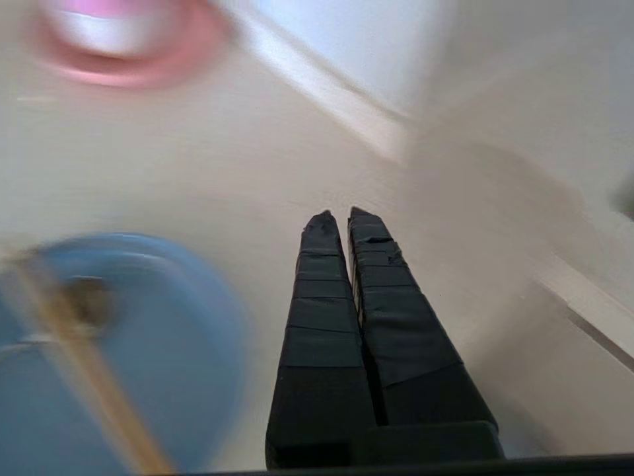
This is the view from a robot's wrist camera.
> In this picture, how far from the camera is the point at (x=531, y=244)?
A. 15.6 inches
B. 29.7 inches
A
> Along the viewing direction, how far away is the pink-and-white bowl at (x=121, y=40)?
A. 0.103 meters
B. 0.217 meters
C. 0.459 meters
C
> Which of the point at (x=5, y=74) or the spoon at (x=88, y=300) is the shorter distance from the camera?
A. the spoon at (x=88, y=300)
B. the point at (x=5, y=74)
A
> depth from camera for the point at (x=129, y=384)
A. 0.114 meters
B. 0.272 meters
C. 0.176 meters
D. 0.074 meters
B
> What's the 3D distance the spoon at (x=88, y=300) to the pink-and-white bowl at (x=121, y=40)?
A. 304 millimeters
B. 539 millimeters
A
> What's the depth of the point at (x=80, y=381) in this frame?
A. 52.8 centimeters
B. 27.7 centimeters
B
